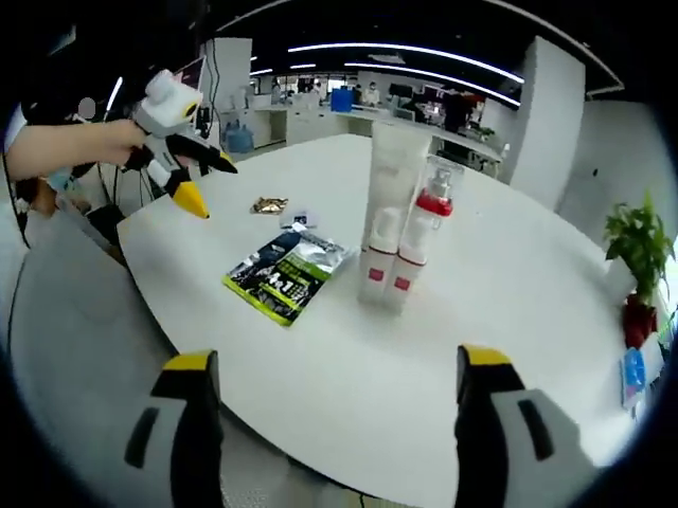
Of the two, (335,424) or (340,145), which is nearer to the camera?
(335,424)

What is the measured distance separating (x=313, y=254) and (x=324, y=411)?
0.205m

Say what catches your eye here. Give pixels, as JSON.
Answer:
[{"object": "clear cap", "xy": [416, 242]}]

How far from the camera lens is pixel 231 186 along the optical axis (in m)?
0.479

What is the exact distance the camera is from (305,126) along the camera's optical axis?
2.594 m

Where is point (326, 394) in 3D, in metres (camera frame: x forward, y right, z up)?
(0.168, -0.009, -0.125)

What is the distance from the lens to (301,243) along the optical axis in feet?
1.062

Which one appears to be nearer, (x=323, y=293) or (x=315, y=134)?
(x=323, y=293)

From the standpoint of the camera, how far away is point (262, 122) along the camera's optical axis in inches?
123.59

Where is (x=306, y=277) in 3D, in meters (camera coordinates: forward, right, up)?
(0.274, -0.038, -0.030)

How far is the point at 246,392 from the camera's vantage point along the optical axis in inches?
6.29

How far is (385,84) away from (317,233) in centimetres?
541.8

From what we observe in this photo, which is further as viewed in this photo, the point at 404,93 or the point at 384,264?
the point at 404,93

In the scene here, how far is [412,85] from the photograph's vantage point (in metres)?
3.716

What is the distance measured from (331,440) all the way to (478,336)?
0.670 ft

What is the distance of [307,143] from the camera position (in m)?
0.850

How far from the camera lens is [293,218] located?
382mm

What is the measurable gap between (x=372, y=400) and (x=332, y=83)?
19.303 feet
